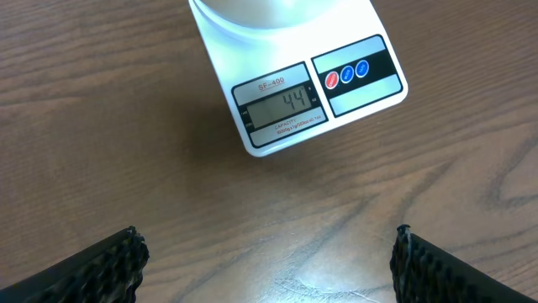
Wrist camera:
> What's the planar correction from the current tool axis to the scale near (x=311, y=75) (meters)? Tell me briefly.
Correction is 0.036 m to the right and 0.029 m up.
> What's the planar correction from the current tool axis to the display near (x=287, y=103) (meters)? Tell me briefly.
Correction is 0.015 m to the right and 0.008 m up.
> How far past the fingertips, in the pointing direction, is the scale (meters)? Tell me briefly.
Looks like 0.166 m.
